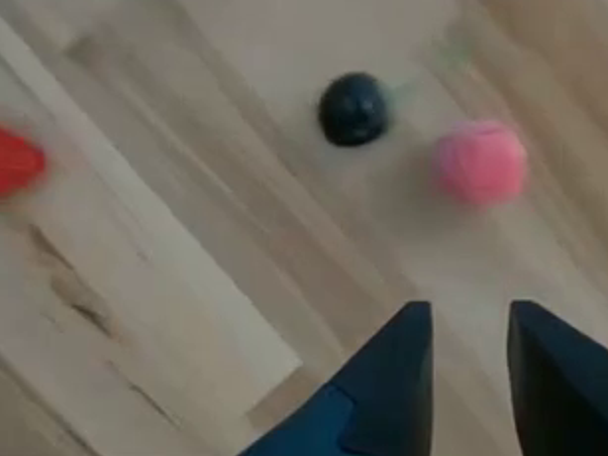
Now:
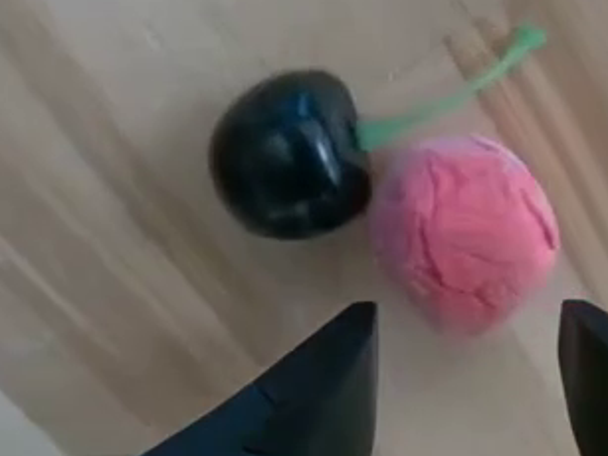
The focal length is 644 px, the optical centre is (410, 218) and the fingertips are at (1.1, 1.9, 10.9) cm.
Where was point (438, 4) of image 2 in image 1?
[412, 34]
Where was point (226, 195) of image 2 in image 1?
[325, 129]
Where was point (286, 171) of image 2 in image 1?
[351, 114]
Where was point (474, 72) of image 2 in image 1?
[434, 66]
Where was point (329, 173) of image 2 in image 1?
[371, 113]
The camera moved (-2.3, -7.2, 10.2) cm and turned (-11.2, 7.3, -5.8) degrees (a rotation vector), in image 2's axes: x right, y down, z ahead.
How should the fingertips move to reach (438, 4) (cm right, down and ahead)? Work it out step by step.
In image 1: (412, 34)
Lens distortion: small
Corrected for the turn = (412, 34) rotated by (11.2, -7.3, 5.8) degrees = (353, -117)
Parallax in y = -117 - 4 = -121 px
Pixels from centre = -117 - 218 = -335 px
Depth = (focal length × move down - pixels from centre × move ahead) / parallax = (644 × (-7.2) - (-335) × 10.2) / (-121) = (-4636.8 - (-3417)) / (-121) = -1219.8 / (-121) = 10.1 cm
Right of the camera = (x - centre x) × depth / focal length = (438 - 410) × 10.1 / 644 = 0.4 cm
Down from the camera = (y - centre y) × depth / focal length = (4 - 218) × 10.1 / 644 = -3.4 cm
Offset = (right, down, depth) - fingertips = (0.4, -3.4, 10.1) - (1.1, 1.9, 10.9) = (-0.7, -5.3, -0.8) cm
Between the fingers? no
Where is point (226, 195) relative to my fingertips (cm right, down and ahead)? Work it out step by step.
In image 1: (325, 129)
Lens distortion: small
Corrected for the turn = (325, 129) rotated by (11.2, -7.3, 5.8) degrees = (250, -22)
Parallax in y = -22 - 195 = -217 px
Pixels from centre = -22 - 218 = -240 px
Depth = (focal length × move down - pixels from centre × move ahead) / parallax = (644 × (-7.2) - (-240) × 10.2) / (-217) = (-4636.8 - (-2448)) / (-217) = -2188.8 / (-217) = 10.1 cm
Right of the camera = (x - centre x) × depth / focal length = (226 - 410) × 10.1 / 644 = -2.9 cm
Down from the camera = (y - centre y) × depth / focal length = (195 - 218) × 10.1 / 644 = -0.4 cm
Offset = (right, down, depth) - fingertips = (-2.9, -0.4, 10.1) - (1.1, 1.9, 10.9) = (-4.0, -2.3, -0.8) cm
Between the fingers? no
